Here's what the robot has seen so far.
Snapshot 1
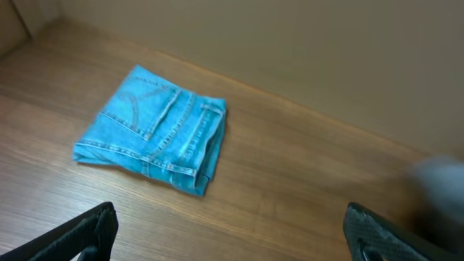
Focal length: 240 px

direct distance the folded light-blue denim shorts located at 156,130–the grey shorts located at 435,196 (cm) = 70
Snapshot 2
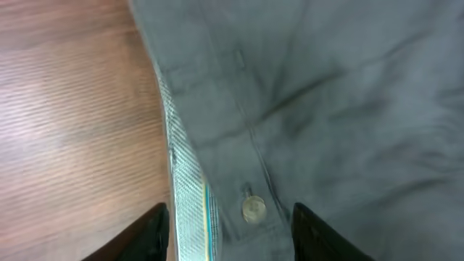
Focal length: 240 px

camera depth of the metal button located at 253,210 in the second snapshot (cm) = 16
